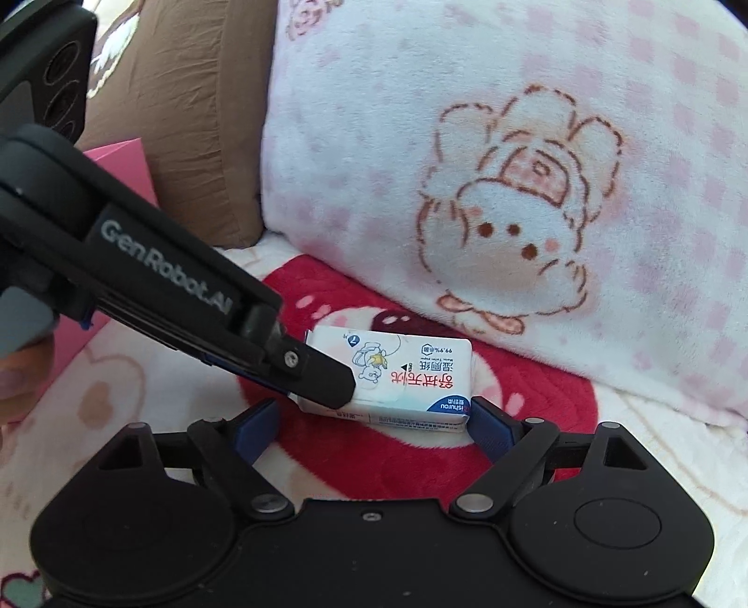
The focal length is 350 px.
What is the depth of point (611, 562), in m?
0.035
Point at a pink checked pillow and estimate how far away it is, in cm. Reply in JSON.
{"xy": [533, 174], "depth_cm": 14.1}
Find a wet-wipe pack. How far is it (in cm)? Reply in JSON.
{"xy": [411, 380], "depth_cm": 13.3}
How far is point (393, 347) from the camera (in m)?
0.142
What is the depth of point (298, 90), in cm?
17.8
